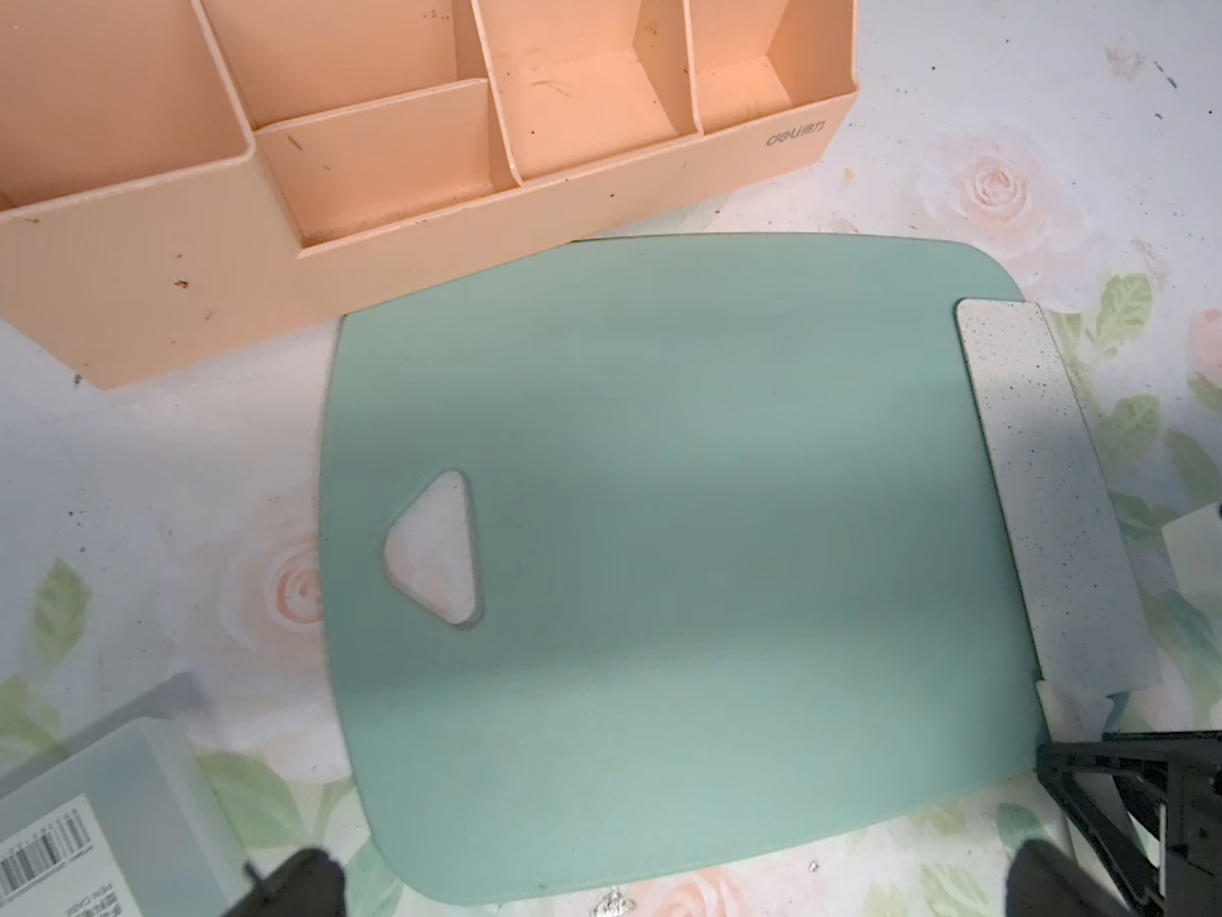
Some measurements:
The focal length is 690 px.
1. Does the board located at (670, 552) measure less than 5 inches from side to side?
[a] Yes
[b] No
[b] No
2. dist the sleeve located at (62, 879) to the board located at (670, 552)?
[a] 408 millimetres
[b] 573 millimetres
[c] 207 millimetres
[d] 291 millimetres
[c] 207 millimetres
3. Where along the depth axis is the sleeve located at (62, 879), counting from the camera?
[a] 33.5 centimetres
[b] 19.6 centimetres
[b] 19.6 centimetres
